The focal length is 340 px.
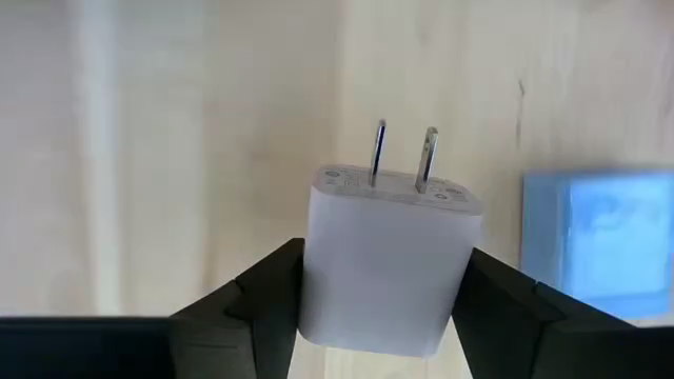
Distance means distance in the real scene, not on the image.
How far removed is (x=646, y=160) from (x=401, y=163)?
0.351 feet

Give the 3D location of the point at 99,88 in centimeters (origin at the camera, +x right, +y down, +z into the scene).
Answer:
(-8.8, -3.8, 12.4)

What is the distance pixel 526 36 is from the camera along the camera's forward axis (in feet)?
0.434

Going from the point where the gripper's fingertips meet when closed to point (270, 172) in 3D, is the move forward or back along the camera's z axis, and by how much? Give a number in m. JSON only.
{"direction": "forward", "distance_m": 0.024}

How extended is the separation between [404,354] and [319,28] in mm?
113

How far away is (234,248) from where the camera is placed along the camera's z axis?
0.137 metres

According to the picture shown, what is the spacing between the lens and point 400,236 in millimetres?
80

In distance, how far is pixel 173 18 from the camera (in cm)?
12.2

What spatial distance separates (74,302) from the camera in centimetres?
13.6

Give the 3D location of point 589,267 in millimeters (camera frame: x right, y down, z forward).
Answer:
(100, 30, 136)

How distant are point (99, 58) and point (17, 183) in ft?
0.187

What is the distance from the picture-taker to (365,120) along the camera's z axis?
0.133 metres

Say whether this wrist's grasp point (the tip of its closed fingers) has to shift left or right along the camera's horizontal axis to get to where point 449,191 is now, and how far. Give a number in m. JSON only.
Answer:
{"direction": "right", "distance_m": 0.019}

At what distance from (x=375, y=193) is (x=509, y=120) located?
0.288 feet

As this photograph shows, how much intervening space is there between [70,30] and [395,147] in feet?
0.412

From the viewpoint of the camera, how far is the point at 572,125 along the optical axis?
14.0cm

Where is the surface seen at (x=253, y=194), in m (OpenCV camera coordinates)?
(-0.034, 0.000, 0.134)

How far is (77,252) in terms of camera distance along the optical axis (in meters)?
0.133

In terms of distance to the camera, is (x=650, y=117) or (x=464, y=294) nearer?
(x=464, y=294)

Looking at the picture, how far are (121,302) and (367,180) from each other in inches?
4.65

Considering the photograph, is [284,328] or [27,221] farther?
[27,221]

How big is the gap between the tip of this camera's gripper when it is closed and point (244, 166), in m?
0.060

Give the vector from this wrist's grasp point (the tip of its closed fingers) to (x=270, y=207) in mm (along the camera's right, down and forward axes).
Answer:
(-38, -13, 26)

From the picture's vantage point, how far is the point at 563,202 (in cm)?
13.7

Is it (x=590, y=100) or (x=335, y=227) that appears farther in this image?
(x=590, y=100)
